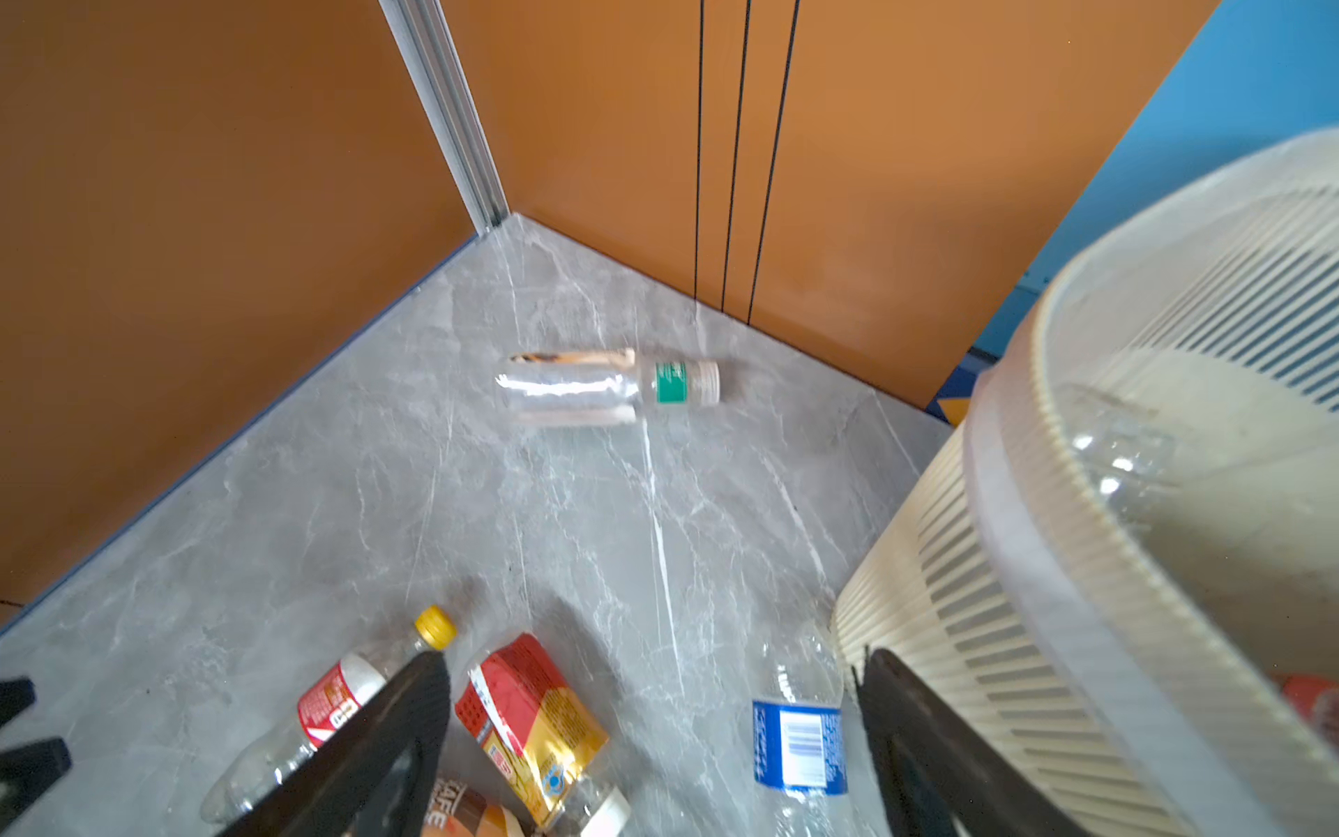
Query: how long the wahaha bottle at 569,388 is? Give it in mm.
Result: 219 millimeters
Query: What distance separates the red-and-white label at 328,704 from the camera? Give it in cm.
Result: 30.6 centimeters
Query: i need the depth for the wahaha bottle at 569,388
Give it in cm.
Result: 46.2 centimeters
